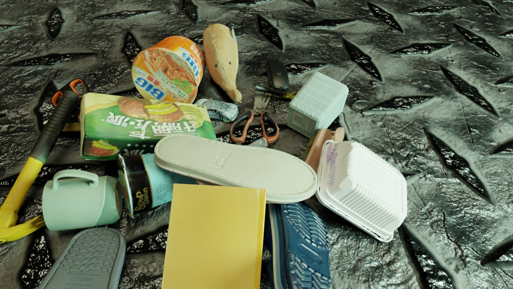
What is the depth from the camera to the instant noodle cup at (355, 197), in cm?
62.6
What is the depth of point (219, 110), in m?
0.810
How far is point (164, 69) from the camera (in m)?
0.777
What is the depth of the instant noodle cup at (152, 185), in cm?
64.7
